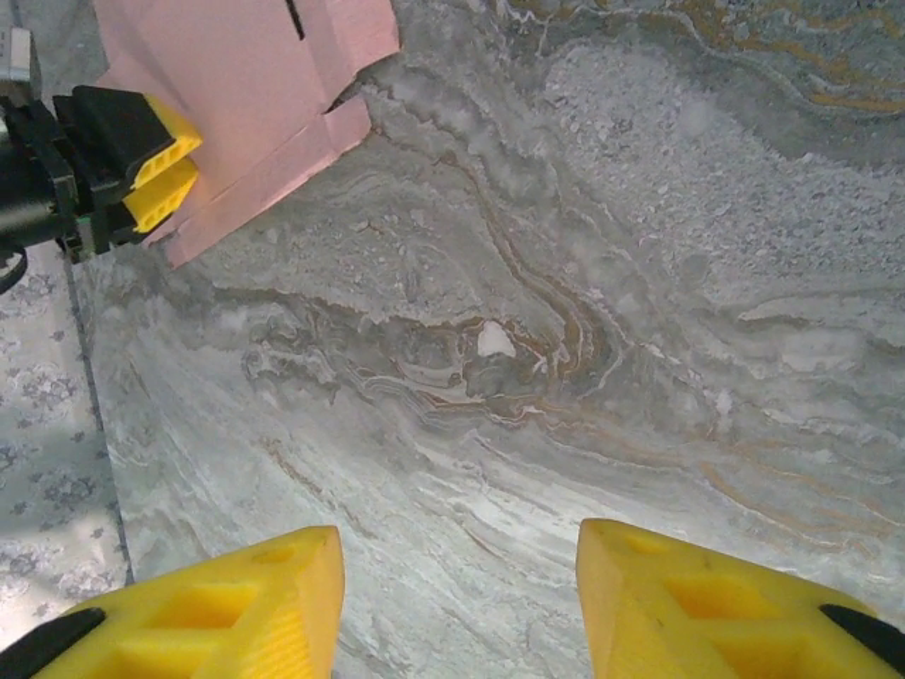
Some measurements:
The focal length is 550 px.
Question for the scene: gripper goes 60 cm ahead in its facing direction — is the pink sheet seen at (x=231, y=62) still beyond it? Answer: no
Give me the in-plane correction for aiming the gripper at the pink sheet. A rough figure will do. Tell me briefly. Answer: You'd go 14 cm left and 8 cm up.
